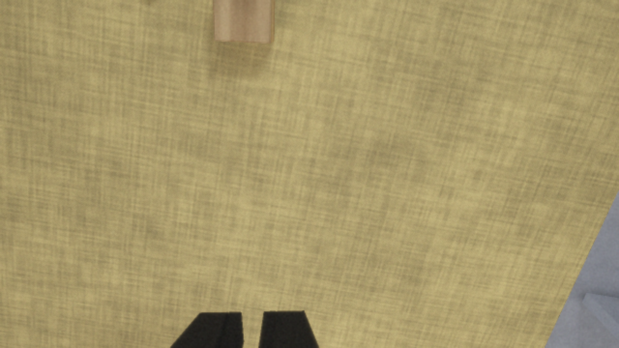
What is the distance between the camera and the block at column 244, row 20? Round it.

Estimated at 6 inches.

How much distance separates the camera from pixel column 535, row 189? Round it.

Maybe 8 inches.

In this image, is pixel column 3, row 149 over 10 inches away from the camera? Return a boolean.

false

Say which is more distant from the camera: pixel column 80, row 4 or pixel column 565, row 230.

Pixel column 565, row 230, it's more distant.

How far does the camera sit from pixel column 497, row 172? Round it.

The camera is 8 inches from pixel column 497, row 172.

